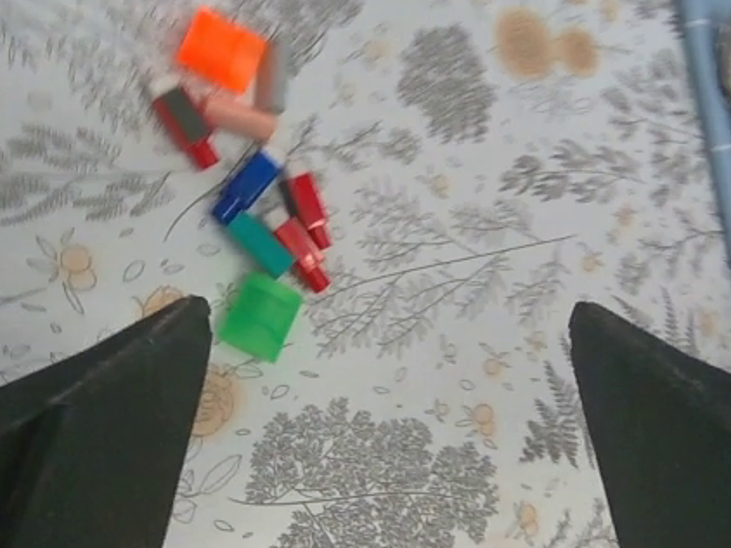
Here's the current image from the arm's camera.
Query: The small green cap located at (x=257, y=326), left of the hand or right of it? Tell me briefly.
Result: Left, I think.
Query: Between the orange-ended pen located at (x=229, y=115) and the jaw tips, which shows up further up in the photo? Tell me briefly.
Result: The orange-ended pen located at (x=229, y=115) is further up in the photo.
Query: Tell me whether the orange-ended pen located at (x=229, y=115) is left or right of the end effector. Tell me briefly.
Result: It's left for the orange-ended pen located at (x=229, y=115).
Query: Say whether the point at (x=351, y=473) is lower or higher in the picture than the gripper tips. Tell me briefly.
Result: In the picture, the point at (x=351, y=473) appears lower than the gripper tips.
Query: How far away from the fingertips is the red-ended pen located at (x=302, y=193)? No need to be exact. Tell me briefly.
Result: It measures 15 centimeters.
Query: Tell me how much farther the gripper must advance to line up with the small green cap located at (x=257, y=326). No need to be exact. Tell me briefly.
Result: The small green cap located at (x=257, y=326): 7 centimeters.
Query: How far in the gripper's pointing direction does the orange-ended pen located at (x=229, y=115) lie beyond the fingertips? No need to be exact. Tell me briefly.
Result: About 13 centimeters, forward only.
